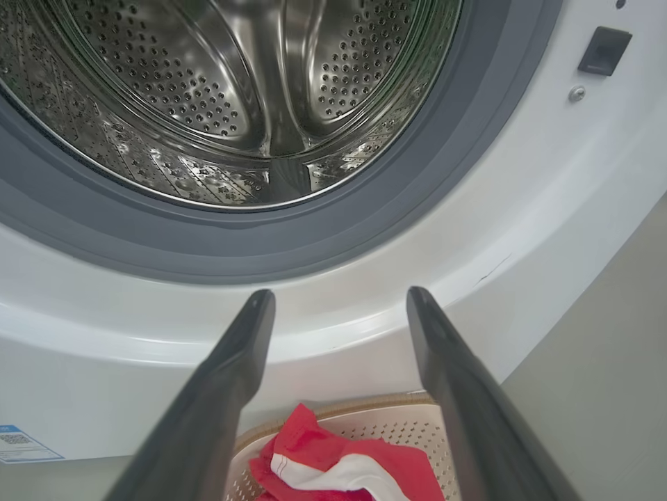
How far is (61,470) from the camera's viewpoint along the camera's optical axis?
361mm

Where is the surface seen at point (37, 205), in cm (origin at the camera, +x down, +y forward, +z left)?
(-2.5, 19.0, 16.8)

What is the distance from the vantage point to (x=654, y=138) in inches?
7.16

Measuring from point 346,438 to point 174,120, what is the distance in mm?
476

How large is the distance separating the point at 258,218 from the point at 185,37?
0.315 m

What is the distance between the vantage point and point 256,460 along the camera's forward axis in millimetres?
306

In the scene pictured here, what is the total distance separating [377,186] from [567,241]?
0.437 feet

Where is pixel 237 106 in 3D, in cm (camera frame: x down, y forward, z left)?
(-21.4, 50.3, 14.4)

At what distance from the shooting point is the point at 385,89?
0.519 meters

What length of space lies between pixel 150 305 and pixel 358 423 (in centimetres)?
21.9

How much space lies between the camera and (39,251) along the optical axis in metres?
0.206

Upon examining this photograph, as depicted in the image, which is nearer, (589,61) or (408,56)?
(589,61)

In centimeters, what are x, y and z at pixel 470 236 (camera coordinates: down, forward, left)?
(-1.0, 23.6, -9.5)

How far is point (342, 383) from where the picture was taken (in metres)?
0.307

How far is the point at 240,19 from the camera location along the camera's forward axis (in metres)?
0.411

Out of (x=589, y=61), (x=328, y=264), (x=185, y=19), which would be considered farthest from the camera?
(x=185, y=19)

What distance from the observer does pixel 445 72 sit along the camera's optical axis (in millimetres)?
231

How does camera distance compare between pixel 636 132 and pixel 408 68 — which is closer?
pixel 636 132

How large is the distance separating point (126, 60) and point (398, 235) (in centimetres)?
44.4

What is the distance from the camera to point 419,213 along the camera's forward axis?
0.225m

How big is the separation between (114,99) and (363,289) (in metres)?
0.431

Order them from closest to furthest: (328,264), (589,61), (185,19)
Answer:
(589,61)
(328,264)
(185,19)
